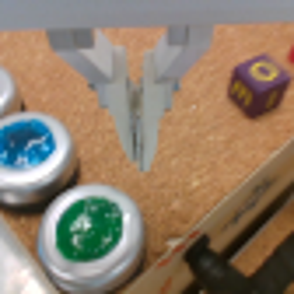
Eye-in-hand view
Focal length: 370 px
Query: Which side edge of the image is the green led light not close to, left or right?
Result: right
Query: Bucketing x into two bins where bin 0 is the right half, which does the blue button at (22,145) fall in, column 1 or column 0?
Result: column 1
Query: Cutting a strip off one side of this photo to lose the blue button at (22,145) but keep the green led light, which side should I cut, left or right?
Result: left
